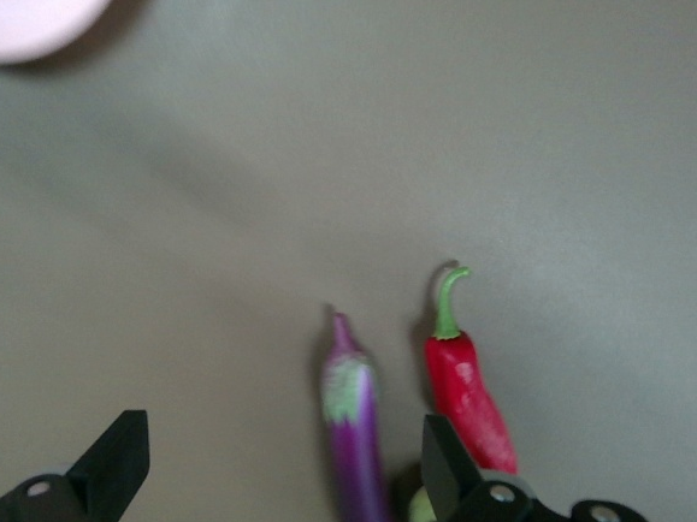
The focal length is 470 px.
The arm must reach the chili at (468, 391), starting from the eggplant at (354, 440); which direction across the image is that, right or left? Right.
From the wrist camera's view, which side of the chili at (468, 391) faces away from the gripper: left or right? Right.
